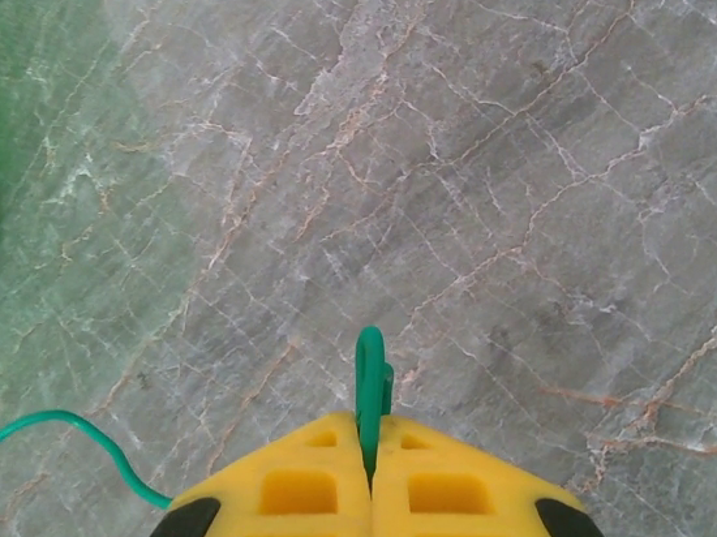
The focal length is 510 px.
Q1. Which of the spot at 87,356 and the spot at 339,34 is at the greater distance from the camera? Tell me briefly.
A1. The spot at 87,356, by depth.

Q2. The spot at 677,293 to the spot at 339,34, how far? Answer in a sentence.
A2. It comes to 0.144 meters.

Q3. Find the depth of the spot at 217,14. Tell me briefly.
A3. About 0.214 meters from the camera.

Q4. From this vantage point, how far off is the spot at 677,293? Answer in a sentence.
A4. The camera is 0.136 meters from the spot at 677,293.

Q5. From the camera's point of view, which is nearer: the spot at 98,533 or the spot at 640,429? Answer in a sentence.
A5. The spot at 640,429 is the nearer one.

